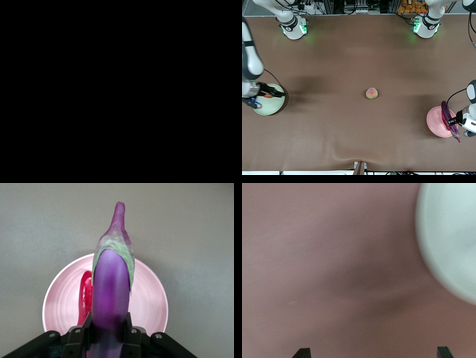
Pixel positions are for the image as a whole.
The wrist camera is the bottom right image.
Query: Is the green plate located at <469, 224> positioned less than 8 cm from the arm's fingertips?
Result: no
